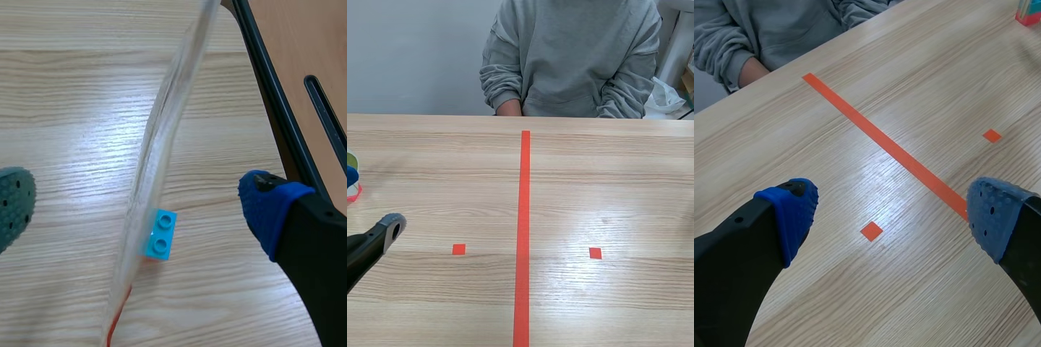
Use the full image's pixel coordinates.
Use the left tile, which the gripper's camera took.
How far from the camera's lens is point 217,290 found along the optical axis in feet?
0.744

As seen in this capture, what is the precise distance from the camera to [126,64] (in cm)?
27.7

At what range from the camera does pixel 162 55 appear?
11.52 inches

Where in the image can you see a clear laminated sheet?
(166, 138)

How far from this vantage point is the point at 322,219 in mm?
79

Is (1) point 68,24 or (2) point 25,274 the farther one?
(1) point 68,24

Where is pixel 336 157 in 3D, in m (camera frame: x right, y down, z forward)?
(0.173, -0.017, 0.305)

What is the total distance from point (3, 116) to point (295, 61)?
12.54 inches

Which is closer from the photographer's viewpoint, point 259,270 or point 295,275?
point 295,275

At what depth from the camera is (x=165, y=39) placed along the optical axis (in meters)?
0.301

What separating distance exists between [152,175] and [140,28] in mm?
166

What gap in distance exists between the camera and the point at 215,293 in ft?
0.741

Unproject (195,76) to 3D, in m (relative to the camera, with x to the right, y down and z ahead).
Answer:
(0.023, -0.101, 0.295)

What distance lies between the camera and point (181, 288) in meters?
0.220

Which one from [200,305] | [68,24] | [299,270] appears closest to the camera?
[299,270]

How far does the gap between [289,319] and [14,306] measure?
0.212 metres

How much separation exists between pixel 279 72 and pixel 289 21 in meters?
0.093

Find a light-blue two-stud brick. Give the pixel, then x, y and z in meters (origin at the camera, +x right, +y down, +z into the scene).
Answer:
(160, 235), at (-0.009, 0.041, 0.188)

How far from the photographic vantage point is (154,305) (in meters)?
0.211
